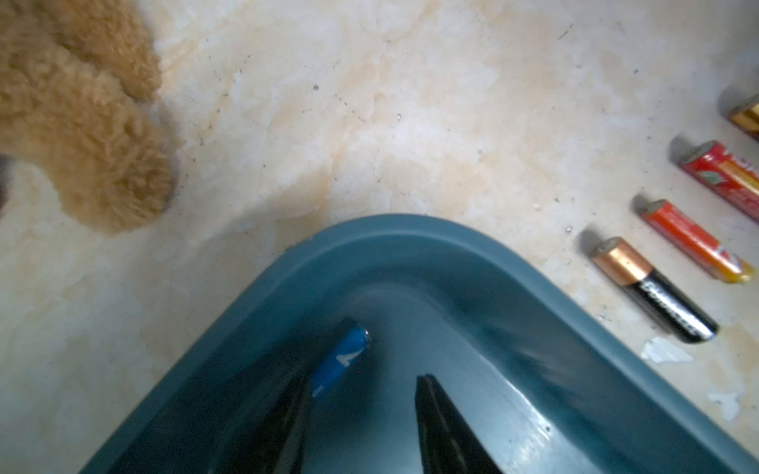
Lining the jaws up with the battery @ (618,259) requires a translation of 10.9 centimeters to the right and 2.7 centimeters up.
